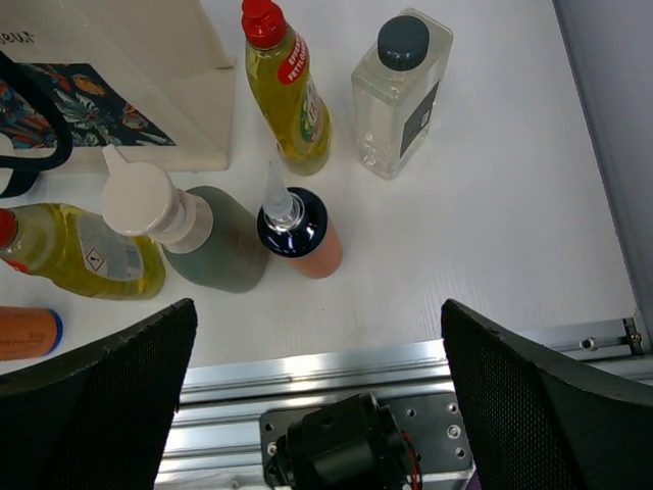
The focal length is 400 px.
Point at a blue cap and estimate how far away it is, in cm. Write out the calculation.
Location: (402, 45)
Edge pixels: (378, 43), (429, 43)
Apparent size = 429 - 378 = 51 px
True size ≈ 3.4 cm
Distance = focal length × true size / apparent size = 400 × 3.4 / 51 = 26.7 cm
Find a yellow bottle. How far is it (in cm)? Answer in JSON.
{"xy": [57, 242], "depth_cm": 30.7}
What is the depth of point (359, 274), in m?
0.424
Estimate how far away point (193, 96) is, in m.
0.408
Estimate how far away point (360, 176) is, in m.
0.443
